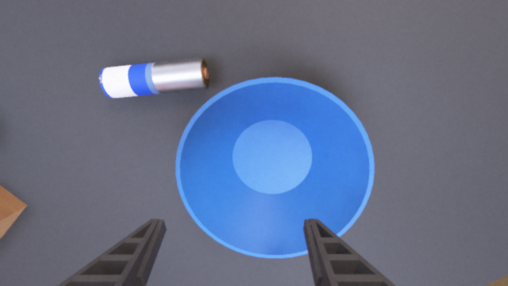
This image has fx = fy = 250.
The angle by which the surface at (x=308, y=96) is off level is 53 deg.
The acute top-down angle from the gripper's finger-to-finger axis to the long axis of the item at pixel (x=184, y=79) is 5 deg.
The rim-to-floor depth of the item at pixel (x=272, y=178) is 1.4 in.
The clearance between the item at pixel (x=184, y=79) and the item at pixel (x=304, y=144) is 0.8 in.
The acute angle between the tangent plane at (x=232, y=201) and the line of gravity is 42 deg.
